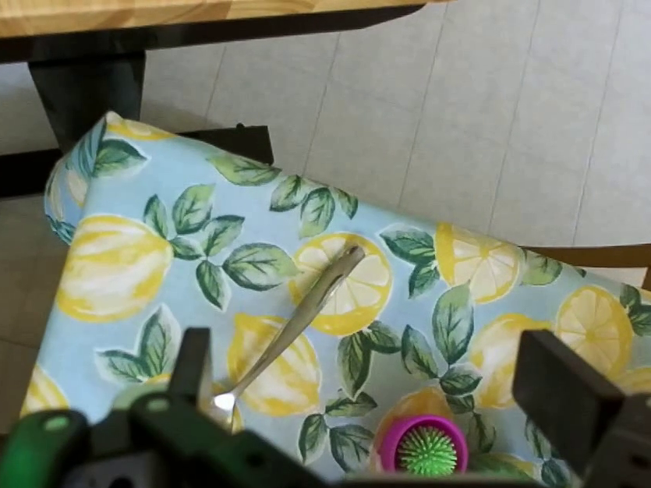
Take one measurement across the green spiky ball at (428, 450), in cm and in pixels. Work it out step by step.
Physical size ≈ 4.0 cm
Opposite edges: (397, 448), (456, 453)
Size in pixels = √((456 − 397)² + (453 − 448)²) = 59 px
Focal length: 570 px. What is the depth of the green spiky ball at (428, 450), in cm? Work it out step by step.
Depth = focal length × physical size / size in pixels = 570 × 4.0 / 59 = 38.6 cm
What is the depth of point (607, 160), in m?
1.39
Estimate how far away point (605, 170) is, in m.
1.39
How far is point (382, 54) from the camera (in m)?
1.26
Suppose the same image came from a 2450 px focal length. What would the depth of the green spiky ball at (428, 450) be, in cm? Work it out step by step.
Depth = focal length × physical size / size in pixels = 2450 × 4.0 / 59 = 166.1 cm
